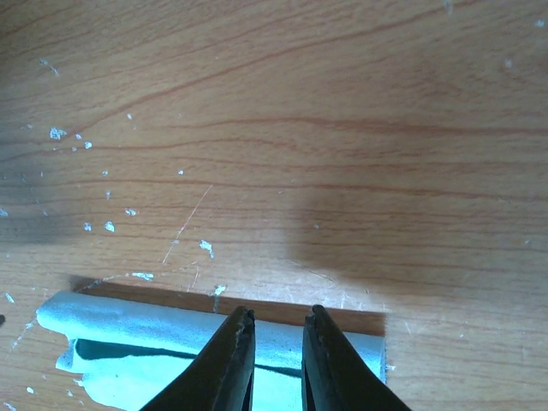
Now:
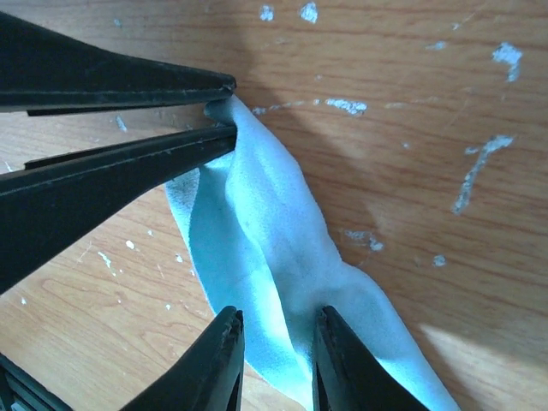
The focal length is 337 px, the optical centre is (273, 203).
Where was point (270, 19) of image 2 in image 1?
[89, 229]
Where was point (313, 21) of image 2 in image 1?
[113, 231]
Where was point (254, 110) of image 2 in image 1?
[95, 282]
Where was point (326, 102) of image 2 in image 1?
[132, 274]
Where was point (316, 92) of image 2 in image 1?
[125, 269]
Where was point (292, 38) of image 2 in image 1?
[104, 240]
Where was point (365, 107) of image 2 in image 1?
[152, 275]
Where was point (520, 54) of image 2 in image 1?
[210, 245]
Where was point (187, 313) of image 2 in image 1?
out of view
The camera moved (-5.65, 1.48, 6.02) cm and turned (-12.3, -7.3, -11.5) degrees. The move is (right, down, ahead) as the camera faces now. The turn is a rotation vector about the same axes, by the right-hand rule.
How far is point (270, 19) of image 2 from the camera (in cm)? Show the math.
Same point in image 1: (89, 229)
Lens distortion: small
Corrected for the turn = (89, 229) rotated by (12.3, 7.3, 11.5) degrees = (144, 126)
Disparity in x = 144 − 270 = -126 px
Pixels from centre = 144 − 273 = -129 px
Depth = (focal length × move right − pixels from centre × move ahead) / disparity = (337 × (-5.65) − (-129) × 6.02) / (-126) = (-1904.05 − (-776.58)) / (-126) = -1127.47 / (-126) = 8.9 cm
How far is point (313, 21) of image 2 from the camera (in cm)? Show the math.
Same point in image 1: (113, 231)
Lens distortion: small
Corrected for the turn = (113, 231) rotated by (12.3, 7.3, 11.5) degrees = (166, 132)
Disparity in x = 166 − 313 = -147 px
Pixels from centre = 166 − 273 = -107 px
Depth = (focal length × move right − pixels from centre × move ahead) / disparity = (337 × (-5.65) − (-107) × 6.02) / (-147) = (-1904.05 − (-644.14)) / (-147) = -1259.91 / (-147) = 8.6 cm
